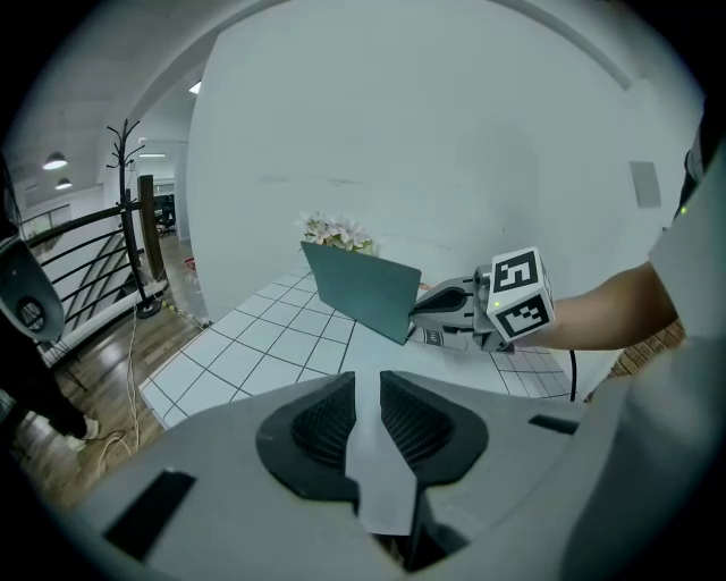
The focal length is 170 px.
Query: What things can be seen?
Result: Table, flowers, dark green panel, grippers, coat rack, railing
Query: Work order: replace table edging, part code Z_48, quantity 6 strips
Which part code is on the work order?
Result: The part code is Z_48.
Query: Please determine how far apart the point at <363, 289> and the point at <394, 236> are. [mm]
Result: 343
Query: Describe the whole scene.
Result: A wide, round view shows a white table with a dark grid pattern against a pale wall, with a dark green panel and pink and white flowers on it. On the right, an arm reaches in with a gripper that carries black and white square markers. On the left are a railing, a coat rack and a wooden floor with a cable on it.
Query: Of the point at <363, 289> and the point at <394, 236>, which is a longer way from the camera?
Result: point at <394, 236>
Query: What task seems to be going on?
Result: Handling a laptop-like panel with a gripper
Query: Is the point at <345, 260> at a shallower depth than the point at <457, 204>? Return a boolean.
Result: true
